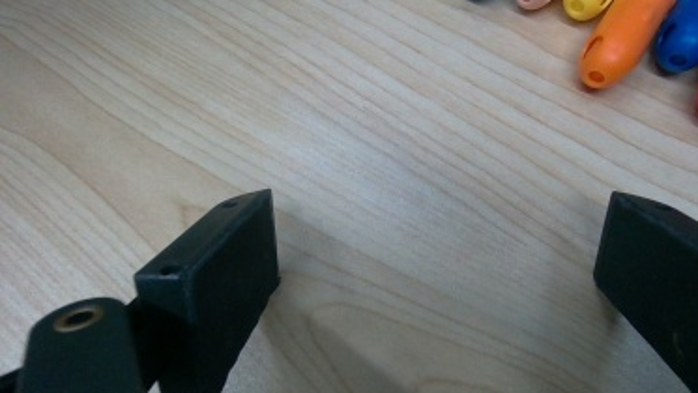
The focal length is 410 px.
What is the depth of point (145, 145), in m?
0.12
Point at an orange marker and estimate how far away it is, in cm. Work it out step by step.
Position in the image: (624, 34)
Opposite edges: (608, 11), (651, 38)
Size in the image = sqrt((651 - 608)**2 + (38 - 11)**2) = 51 px
Actual size ~ 1.5 cm
Distance from the camera = focal length * actual size / size in the image = 410 * 1.5 / 51 = 12.1 cm
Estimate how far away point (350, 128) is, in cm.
12.3
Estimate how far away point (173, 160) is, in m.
0.12
